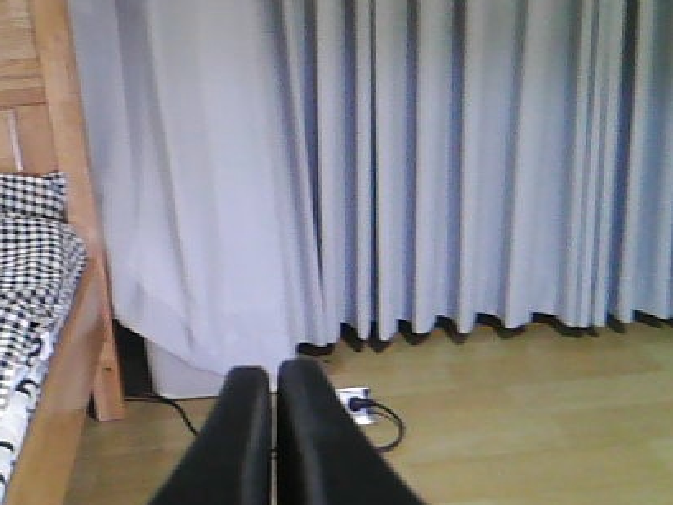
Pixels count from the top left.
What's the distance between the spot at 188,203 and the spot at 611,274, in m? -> 1.09 m
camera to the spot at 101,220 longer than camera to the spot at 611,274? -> no
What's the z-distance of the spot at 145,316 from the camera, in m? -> 1.77 m
